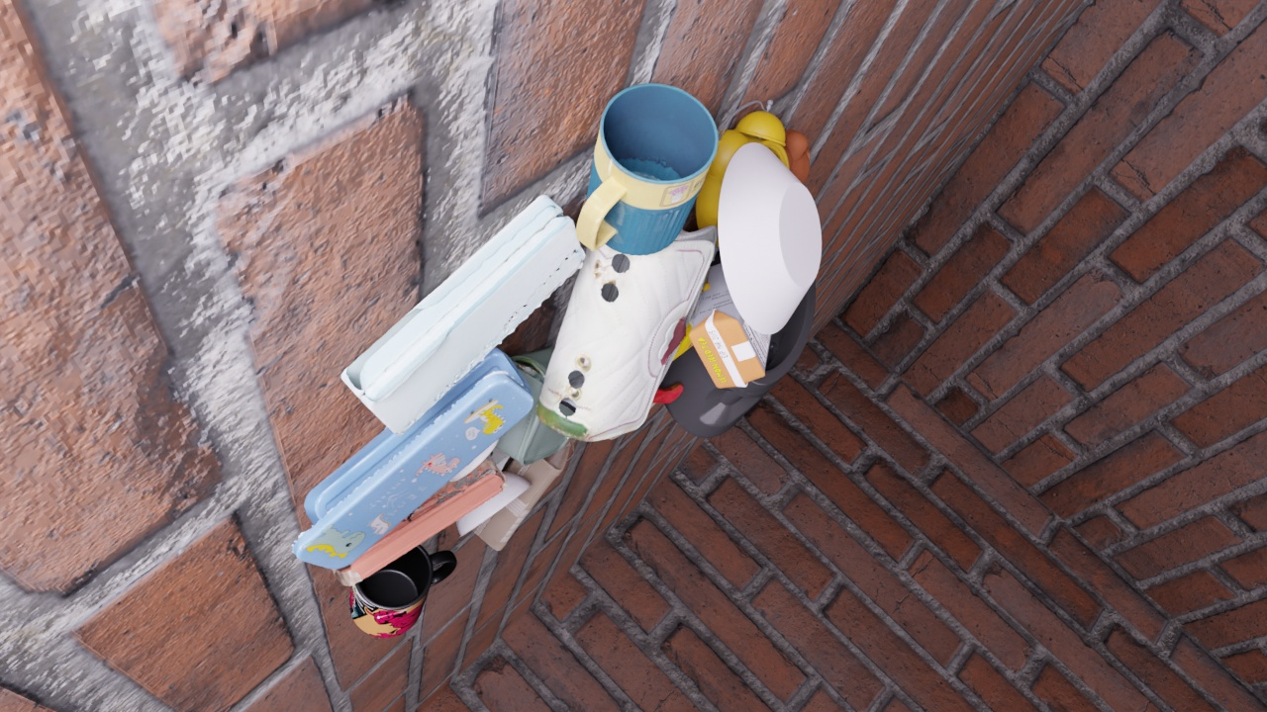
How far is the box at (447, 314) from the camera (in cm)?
65.7
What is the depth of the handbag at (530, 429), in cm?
91.1
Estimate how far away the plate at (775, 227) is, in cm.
81.9
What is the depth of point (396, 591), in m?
0.963
